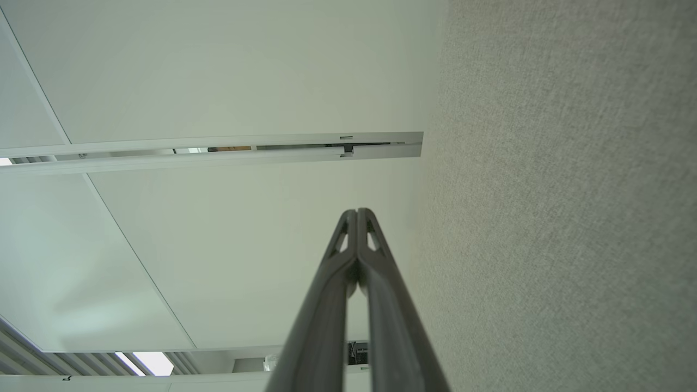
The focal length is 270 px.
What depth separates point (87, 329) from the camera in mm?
1103

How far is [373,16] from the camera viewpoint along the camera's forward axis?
597mm

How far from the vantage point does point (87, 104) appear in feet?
2.17

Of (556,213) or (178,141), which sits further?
(178,141)

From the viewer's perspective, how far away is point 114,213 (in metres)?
0.83

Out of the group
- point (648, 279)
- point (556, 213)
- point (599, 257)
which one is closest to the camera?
point (648, 279)

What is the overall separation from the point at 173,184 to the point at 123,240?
310mm

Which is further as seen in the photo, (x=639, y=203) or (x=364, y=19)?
(x=364, y=19)

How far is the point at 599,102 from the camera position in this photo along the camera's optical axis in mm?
132

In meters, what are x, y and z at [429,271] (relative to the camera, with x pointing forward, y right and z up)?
(0.387, 0.115, -0.109)

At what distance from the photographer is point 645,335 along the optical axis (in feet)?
0.38

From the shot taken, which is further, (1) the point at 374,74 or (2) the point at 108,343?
(2) the point at 108,343

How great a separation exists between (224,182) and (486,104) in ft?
2.47

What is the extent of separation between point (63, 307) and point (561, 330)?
1606 millimetres

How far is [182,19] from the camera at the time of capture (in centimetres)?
57.9

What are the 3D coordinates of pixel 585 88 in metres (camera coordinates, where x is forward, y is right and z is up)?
(0.139, 0.126, 0.058)

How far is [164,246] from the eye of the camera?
3.003 ft

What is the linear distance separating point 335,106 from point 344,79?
7.1 cm

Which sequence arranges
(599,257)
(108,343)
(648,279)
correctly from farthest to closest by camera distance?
(108,343) > (599,257) > (648,279)

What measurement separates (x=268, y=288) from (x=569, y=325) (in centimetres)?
105.2

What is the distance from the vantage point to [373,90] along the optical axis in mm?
685

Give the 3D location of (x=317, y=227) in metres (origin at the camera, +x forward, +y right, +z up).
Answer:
(0.912, -0.111, -0.108)

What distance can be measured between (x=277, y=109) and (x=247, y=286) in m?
0.71
